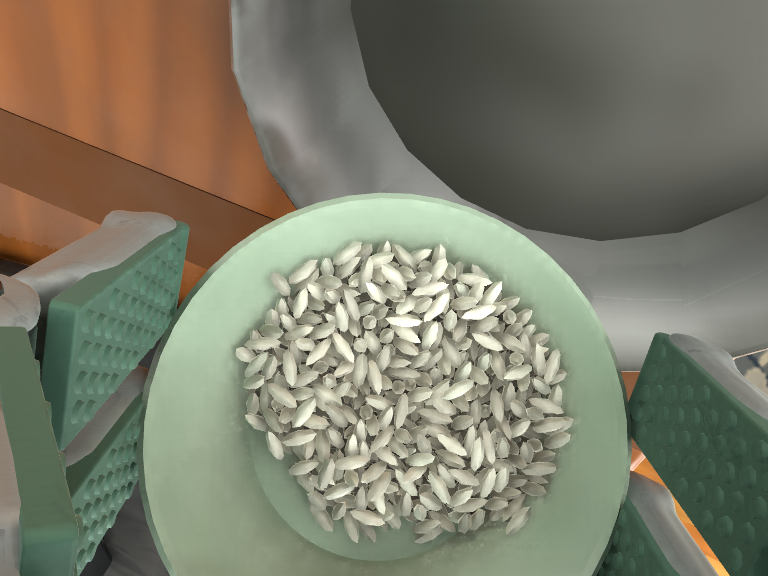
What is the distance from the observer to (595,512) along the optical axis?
13.2cm

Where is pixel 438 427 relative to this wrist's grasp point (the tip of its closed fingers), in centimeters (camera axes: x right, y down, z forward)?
(0.9, 0.4, 1.4)

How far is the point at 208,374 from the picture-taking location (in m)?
0.134

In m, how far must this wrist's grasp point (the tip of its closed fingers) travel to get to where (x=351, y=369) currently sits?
0.018

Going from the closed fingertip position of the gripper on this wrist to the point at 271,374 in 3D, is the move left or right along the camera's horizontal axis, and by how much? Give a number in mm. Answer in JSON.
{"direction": "left", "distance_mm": 24}

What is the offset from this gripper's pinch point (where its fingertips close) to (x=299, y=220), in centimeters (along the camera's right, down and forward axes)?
(-1.8, -3.7, 0.3)

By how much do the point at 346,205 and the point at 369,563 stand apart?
74 mm

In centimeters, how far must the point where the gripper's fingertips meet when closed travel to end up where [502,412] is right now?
2.3

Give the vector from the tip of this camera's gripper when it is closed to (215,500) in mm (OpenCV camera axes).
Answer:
(-34, 16, 6)

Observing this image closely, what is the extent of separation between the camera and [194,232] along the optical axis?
0.814 feet

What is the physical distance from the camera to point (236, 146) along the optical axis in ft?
0.711

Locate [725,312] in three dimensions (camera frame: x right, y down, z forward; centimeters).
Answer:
(7.7, 0.6, 15.9)

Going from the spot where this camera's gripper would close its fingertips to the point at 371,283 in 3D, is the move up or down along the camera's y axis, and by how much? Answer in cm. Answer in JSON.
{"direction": "up", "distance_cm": 2.5}

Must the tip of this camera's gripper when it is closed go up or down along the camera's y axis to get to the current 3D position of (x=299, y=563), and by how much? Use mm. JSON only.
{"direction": "down", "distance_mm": 30}

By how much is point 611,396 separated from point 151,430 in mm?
84

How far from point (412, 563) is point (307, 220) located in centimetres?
7.4

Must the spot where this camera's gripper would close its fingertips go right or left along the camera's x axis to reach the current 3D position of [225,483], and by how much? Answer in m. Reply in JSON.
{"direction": "left", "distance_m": 0.033}

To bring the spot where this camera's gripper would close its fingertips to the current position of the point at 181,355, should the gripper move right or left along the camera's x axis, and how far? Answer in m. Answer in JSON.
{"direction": "left", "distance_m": 0.039}

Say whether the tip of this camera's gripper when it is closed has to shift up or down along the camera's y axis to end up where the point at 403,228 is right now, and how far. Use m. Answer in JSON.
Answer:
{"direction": "up", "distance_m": 0.036}

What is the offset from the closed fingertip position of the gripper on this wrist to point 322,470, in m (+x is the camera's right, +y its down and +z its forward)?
(-0.014, 0.011, 0.009)
